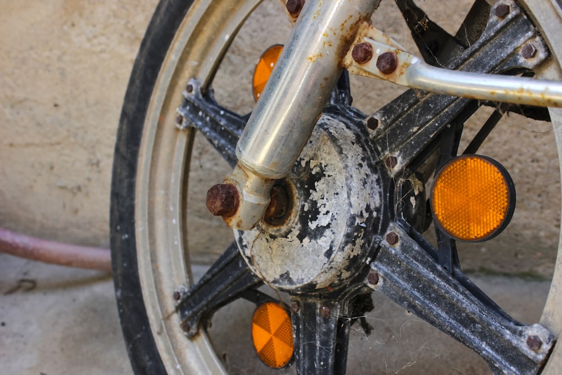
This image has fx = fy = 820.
### Between the hub center cap near <322, 212> and the wheel spoke near <216, 289>, what's the distance? Report lengths in cm. Answer in JSON.
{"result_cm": 16.2}

### How far off is the round orange reflector near <472, 198> from whoever took this picture? Report lengths in cm. Answer in JSON.
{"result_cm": 56.9}

### How far is it from the rusty bolt near <222, 199> over to the round orange reflector near <472, 198>? Report lengths in cm. Answer in JSON.
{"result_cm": 17.4}

### Work out how far the hub center cap is from the camera's viewpoint. Report lengths in cm. Answer in JSON.
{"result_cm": 61.4}

### What's the camera depth reading for the spot at <170, 5>? Report lengths in cm. Answer in JSON.
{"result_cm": 74.5}

### I need to know: is the rusty bolt near <222, 199> nearer the camera than the wheel spoke near <216, 289> is? Answer in JSON.
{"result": true}

### Is the spot at <524, 307> in excess of 210 cm from the lens? Answer in JSON.
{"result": false}

### What's the range from the camera to the spot at <461, 198>? Report lengths in cm. Answer in JSON.
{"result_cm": 57.5}

